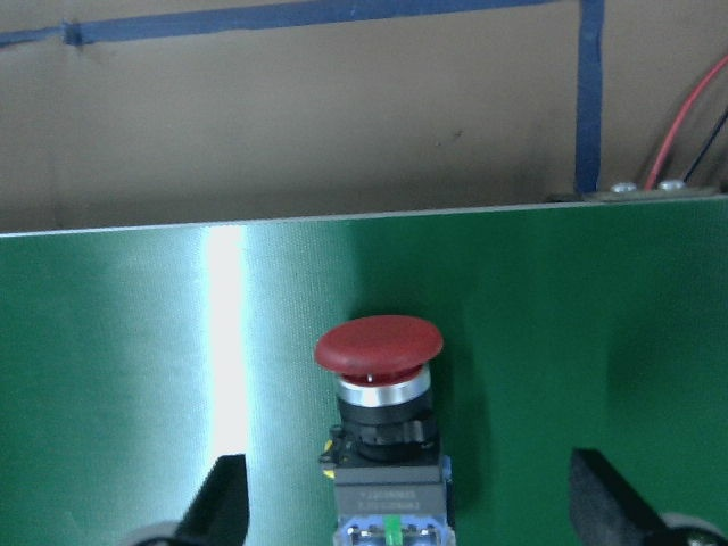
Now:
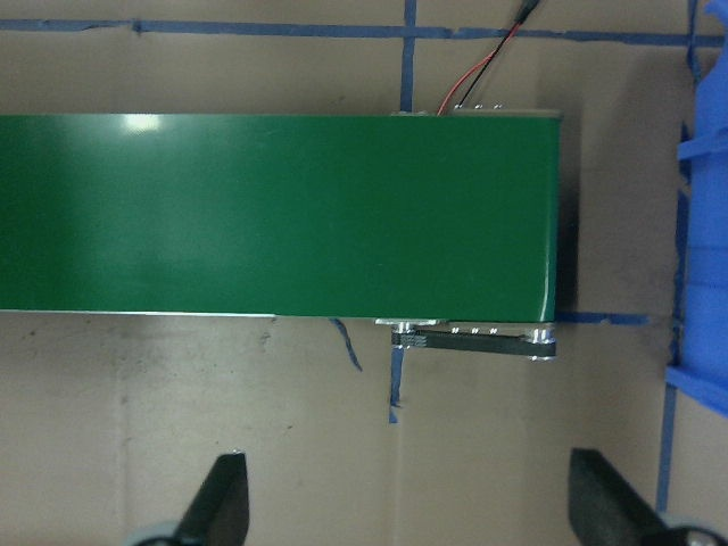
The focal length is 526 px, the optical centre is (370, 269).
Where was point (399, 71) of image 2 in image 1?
[574, 70]
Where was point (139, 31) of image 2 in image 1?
[78, 43]
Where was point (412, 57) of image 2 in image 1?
[600, 39]
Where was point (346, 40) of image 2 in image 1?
[461, 18]
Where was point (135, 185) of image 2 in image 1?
[71, 370]
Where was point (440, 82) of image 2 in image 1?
[663, 86]
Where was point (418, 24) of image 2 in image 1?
out of view
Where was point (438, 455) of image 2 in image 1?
out of view
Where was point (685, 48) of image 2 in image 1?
out of view
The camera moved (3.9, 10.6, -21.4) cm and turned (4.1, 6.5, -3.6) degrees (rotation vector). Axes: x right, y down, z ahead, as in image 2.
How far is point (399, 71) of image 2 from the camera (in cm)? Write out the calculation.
Same point in image 1: (574, 70)
Lens distortion: small
With the camera's turn undone = (574, 70) rotated by (-4.1, -6.5, 3.6) degrees = (514, 129)
Shift in x = 514 − 399 = 115 px
Pixels from centre = 514 − 370 = 144 px
Depth = (focal length × move right − pixels from centre × move ahead) / shift = (526 × 3.9 − 144 × (-21.4)) / 115 = (2051.4 − (-3081.6)) / 115 = 5133 / 115 = 44.6 cm
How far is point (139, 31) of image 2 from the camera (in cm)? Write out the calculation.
Same point in image 1: (78, 43)
Lens distortion: small
With the camera's turn undone = (78, 43) rotated by (-4.1, -6.5, 3.6) degrees = (20, 52)
Shift in x = 20 − 139 = -119 px
Pixels from centre = 20 − 370 = -350 px
Depth = (focal length × move right − pixels from centre × move ahead) / shift = (526 × 3.9 − (-350) × (-21.4)) / (-119) = (2051.4 − 7490) / (-119) = -5438.6 / (-119) = 45.7 cm
